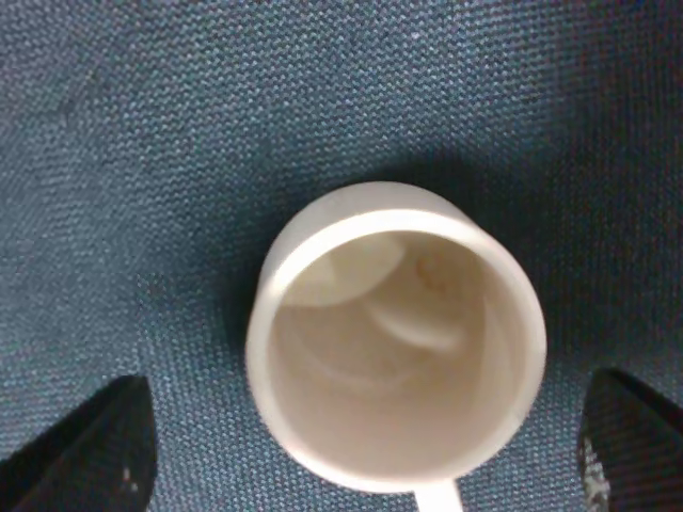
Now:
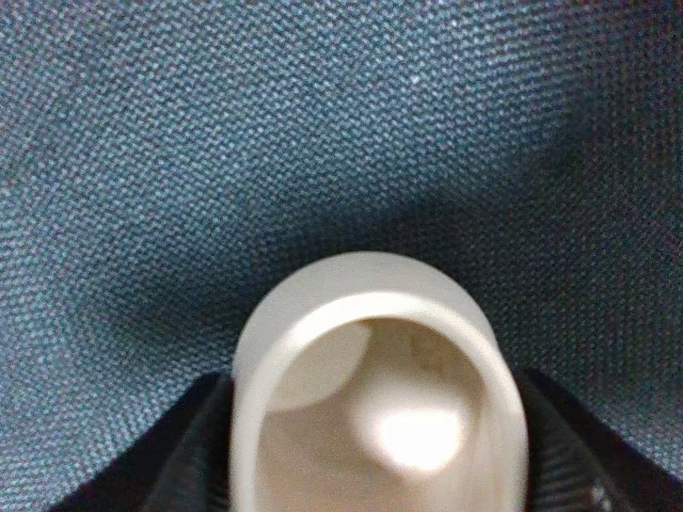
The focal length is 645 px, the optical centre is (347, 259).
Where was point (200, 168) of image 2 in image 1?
[230, 108]
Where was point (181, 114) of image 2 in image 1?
[218, 61]
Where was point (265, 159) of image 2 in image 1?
[286, 104]
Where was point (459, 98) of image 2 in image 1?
[452, 58]
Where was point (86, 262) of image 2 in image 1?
[128, 189]
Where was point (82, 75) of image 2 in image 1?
[137, 23]
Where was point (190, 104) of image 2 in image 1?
[225, 52]
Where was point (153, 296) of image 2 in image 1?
[183, 222]
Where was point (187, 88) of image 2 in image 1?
[223, 38]
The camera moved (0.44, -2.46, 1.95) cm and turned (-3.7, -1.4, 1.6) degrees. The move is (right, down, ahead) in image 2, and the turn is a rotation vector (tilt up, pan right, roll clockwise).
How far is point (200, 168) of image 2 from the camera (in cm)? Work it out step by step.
Same point in image 1: (230, 108)
Lens distortion: small
With the camera's turn undone = (230, 108) rotated by (3.7, 1.4, -1.6) degrees = (240, 67)
Disparity in y = 67 - 168 = -101 px
Pixels from centre = 67 - 259 = -192 px
Depth = (focal length * move down - pixels from centre * move ahead) / disparity = (645 * (-2.46) - (-192) * 1.95) / (-101) = (-1586.7 - (-374.4)) / (-101) = -1212.3 / (-101) = 12.0 cm
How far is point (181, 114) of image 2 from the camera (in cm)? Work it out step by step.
Same point in image 1: (218, 61)
Lens distortion: small
With the camera's turn undone = (218, 61) rotated by (3.7, 1.4, -1.6) degrees = (226, 19)
Disparity in y = 19 - 114 = -95 px
Pixels from centre = 19 - 259 = -240 px
Depth = (focal length * move down - pixels from centre * move ahead) / disparity = (645 * (-2.46) - (-240) * 1.95) / (-95) = (-1586.7 - (-468)) / (-95) = -1118.7 / (-95) = 11.8 cm
